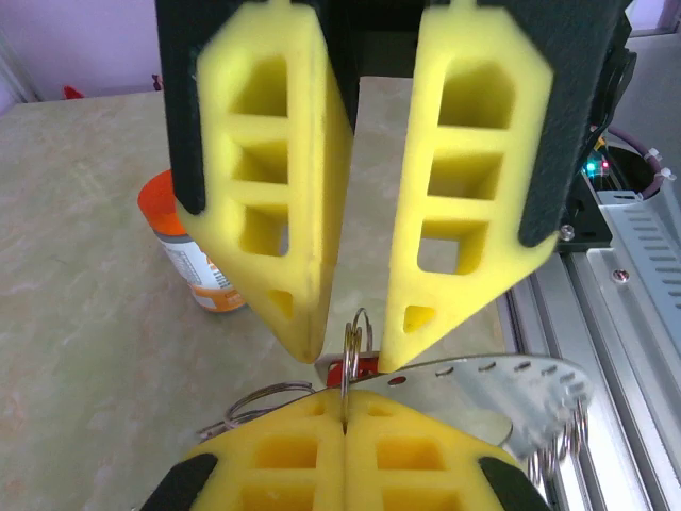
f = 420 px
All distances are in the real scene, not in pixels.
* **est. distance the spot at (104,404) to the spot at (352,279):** 0.20 meters.
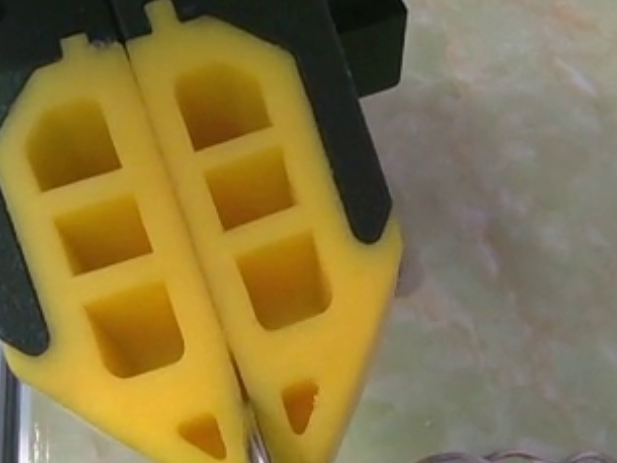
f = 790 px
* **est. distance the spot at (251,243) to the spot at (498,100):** 0.32 meters.
